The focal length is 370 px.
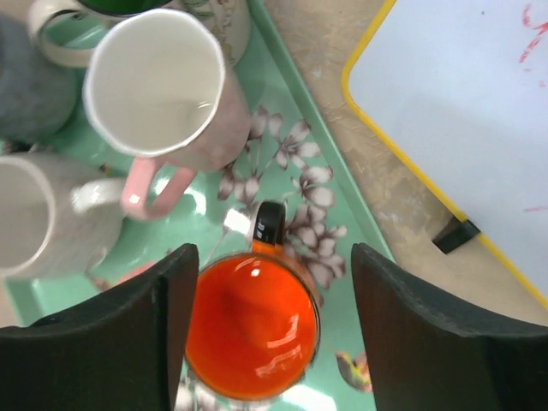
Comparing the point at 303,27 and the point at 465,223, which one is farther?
the point at 303,27

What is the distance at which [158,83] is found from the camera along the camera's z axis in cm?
24.3

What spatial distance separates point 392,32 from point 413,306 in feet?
0.690

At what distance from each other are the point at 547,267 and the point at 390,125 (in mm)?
142

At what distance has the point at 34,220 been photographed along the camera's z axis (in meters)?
0.294

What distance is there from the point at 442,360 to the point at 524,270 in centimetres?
23.7

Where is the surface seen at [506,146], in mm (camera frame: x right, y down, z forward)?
(142, -36, 224)

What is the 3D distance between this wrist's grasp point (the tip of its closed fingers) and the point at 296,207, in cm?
15.7

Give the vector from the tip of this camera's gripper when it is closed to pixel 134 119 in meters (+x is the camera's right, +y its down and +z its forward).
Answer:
(-0.087, -0.071, 0.082)

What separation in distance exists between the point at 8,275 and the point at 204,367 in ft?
0.465

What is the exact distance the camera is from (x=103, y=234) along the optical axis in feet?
0.910

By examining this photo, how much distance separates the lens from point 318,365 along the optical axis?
296 millimetres

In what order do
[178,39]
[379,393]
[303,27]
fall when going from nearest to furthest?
[379,393]
[178,39]
[303,27]

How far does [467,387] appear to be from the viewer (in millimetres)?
60

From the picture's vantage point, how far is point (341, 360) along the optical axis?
0.964 feet

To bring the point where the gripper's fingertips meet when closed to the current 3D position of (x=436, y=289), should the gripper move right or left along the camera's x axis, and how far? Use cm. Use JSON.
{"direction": "right", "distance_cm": 4.1}

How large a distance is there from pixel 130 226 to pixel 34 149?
0.113m

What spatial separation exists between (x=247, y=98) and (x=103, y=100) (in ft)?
0.423

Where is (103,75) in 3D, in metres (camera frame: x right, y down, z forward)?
(-0.099, -0.075, 0.217)

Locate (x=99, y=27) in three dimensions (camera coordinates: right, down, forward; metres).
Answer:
(-0.156, -0.159, 0.335)

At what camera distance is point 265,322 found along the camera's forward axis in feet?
0.854

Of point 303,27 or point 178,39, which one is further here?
point 303,27

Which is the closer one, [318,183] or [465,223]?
[465,223]

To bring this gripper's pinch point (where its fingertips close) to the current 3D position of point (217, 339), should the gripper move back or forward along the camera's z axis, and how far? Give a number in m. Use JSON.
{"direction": "forward", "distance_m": 0.096}

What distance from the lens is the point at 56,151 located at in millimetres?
337

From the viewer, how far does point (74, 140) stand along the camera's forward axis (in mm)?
335

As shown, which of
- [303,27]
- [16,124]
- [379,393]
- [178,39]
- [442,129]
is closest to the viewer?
[379,393]
